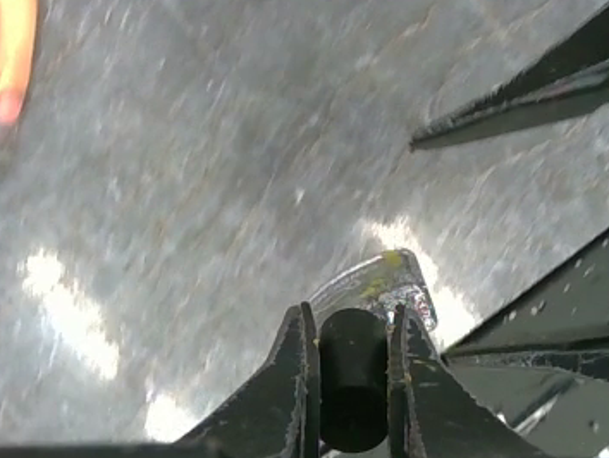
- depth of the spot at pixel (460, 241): 15 inches
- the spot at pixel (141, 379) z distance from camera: 14 inches
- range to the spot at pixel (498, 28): 15 inches
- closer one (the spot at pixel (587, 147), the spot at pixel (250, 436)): The spot at pixel (250, 436)
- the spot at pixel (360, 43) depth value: 14 inches
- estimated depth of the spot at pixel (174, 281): 14 inches
